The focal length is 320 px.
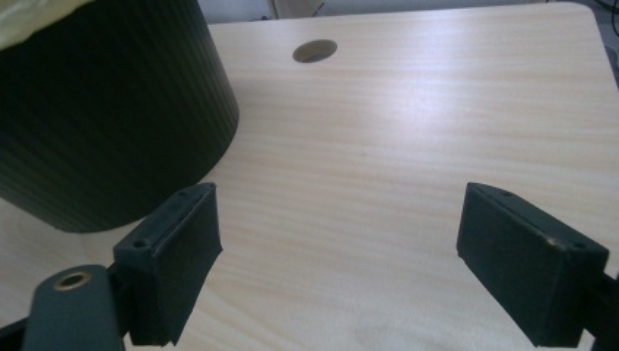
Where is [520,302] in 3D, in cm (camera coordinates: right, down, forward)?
(4.8, 2.8, 7.1)

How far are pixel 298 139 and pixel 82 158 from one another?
0.146 meters

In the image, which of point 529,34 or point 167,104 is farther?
point 529,34

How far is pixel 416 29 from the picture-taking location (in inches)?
12.95

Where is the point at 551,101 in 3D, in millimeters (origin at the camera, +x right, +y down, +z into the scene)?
(172, -53, 224)

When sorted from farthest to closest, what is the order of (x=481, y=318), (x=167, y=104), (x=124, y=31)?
1. (x=167, y=104)
2. (x=124, y=31)
3. (x=481, y=318)

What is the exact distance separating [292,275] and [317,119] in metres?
0.137

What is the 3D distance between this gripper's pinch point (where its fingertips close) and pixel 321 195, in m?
0.102

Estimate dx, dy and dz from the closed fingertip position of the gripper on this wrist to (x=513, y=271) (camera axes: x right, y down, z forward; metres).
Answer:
(0.038, 0.015, -0.040)

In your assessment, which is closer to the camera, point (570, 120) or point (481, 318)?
point (481, 318)

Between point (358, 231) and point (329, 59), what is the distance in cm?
20.8

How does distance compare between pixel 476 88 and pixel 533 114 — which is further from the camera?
pixel 476 88

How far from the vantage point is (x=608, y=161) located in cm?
18.4

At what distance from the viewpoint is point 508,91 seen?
0.239 m

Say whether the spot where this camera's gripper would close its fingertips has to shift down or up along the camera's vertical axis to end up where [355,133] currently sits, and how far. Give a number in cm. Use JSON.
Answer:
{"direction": "up", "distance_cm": 3.9}

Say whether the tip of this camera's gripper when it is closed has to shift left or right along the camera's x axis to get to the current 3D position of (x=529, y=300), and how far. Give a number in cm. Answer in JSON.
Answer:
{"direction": "right", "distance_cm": 3.9}

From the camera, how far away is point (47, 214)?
0.221 m

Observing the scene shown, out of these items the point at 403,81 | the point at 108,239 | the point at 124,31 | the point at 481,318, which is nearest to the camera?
the point at 481,318

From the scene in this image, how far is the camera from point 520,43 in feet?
0.905

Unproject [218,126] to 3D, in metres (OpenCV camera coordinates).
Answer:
(-0.072, -0.039, 0.252)

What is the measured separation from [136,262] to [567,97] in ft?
0.918

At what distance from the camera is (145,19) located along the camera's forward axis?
0.175 m

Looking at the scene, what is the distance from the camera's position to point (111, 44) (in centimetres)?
16.6

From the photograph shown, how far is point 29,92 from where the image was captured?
15.6cm

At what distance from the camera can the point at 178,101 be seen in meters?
0.211

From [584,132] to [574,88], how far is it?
47 millimetres

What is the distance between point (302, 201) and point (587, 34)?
276 millimetres
